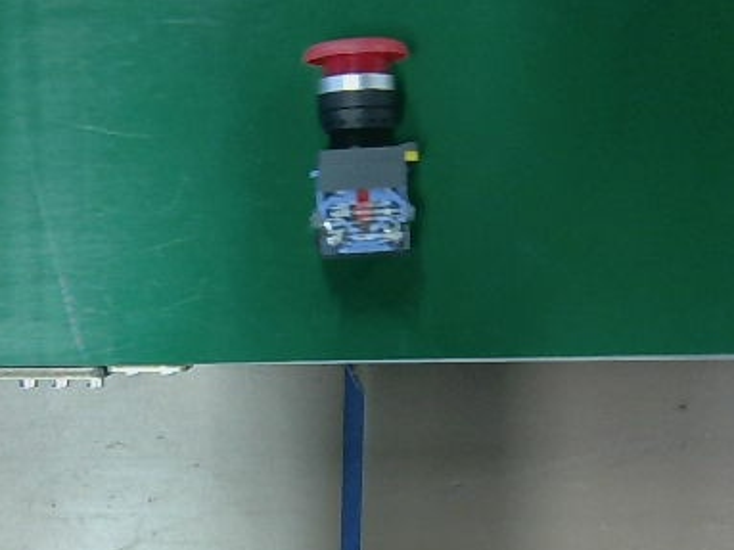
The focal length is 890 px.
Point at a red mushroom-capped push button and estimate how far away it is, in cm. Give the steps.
Position in the image: (357, 54)
Edges: (303, 59), (406, 52)
Span in pixels = sqrt((406 - 303)^2 + (59 - 52)^2) = 103 px
True span: about 4.0 cm
Depth = focal length * true span / span in pixels = 890 * 4.0 / 103 = 34.6 cm
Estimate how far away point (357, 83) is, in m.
0.341
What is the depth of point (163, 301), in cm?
36.3
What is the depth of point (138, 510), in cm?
44.8
